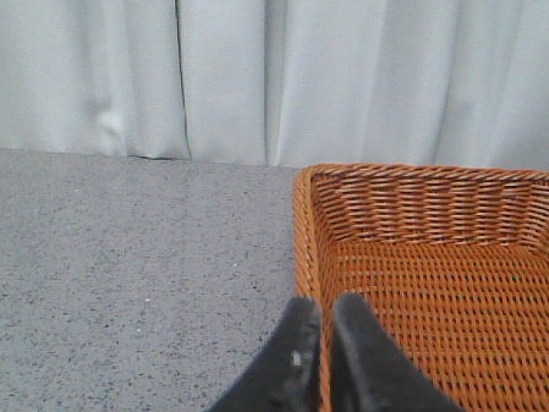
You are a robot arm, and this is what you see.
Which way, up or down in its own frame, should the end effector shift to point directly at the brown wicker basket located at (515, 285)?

It's down in the gripper's frame.

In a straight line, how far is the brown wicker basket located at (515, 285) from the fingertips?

My estimate: 0.365 metres.

